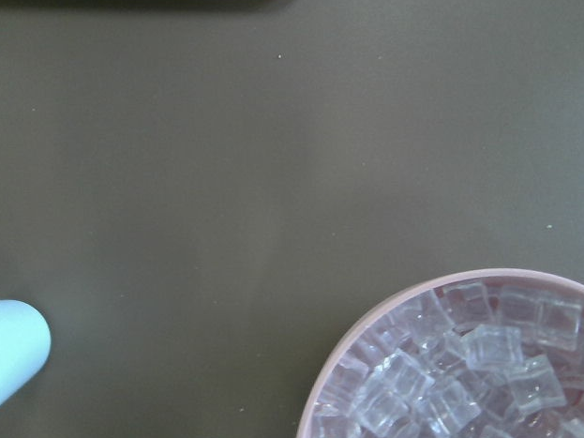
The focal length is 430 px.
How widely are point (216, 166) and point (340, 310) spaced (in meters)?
0.134

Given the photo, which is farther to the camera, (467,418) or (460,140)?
(460,140)

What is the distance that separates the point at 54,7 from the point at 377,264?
29.1cm

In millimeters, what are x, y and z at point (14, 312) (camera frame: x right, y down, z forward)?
(-178, 60, 280)

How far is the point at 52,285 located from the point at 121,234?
0.196ft

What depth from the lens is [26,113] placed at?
30.4cm

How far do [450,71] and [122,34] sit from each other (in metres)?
0.232

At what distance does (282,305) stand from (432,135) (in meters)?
0.159

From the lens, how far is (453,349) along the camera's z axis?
0.822 ft

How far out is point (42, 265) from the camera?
304 millimetres

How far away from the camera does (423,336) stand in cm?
24.8

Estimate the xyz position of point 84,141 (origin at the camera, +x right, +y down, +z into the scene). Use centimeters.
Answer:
(-14.5, -5.5, 30.4)

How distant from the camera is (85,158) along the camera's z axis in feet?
0.997

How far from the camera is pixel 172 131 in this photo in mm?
304

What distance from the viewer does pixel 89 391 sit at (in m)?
0.304

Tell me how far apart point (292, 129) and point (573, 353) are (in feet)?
0.708

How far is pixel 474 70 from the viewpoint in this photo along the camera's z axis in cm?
30.4

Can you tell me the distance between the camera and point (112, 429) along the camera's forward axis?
0.996 feet

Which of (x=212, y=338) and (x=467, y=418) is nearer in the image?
(x=467, y=418)

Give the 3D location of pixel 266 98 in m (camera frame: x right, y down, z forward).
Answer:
(-0.018, -0.084, 0.304)

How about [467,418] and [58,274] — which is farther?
[58,274]
